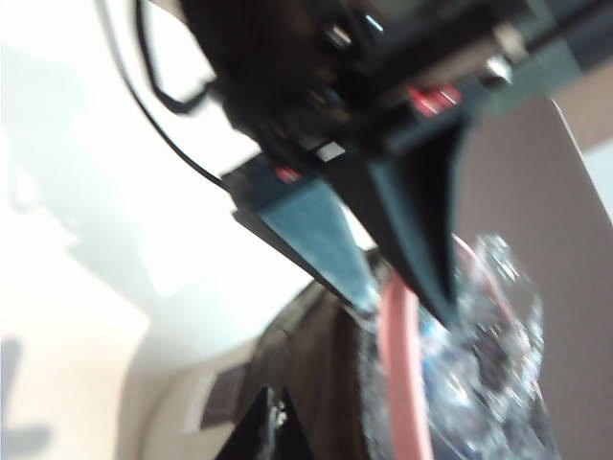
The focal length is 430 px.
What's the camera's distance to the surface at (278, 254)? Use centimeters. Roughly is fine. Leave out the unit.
59

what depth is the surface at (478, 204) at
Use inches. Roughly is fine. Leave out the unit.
30

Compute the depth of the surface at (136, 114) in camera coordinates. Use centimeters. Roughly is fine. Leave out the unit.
51

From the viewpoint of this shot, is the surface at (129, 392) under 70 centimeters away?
Yes

